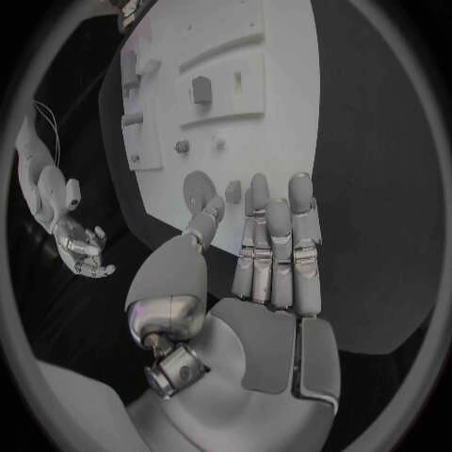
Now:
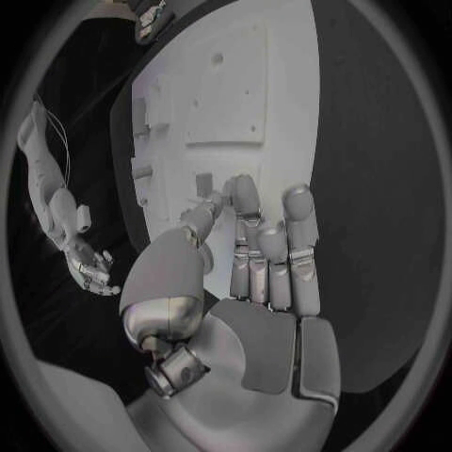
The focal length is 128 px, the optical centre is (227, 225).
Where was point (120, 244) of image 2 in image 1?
[119, 236]
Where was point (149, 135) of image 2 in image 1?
[139, 85]
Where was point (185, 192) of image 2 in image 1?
[180, 119]
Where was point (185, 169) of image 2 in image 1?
[178, 96]
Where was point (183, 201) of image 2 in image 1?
[177, 135]
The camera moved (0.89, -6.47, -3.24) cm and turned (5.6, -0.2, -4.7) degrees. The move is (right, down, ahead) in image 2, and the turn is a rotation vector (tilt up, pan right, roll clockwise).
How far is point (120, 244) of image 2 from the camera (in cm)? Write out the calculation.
In image 1: (119, 236)
Lens distortion: too large to triangulate
Estimated depth ≈ 119.1 cm
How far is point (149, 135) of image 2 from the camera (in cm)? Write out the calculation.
In image 1: (139, 85)
Lens distortion: too large to triangulate
Estimated depth ≈ 20.5 cm
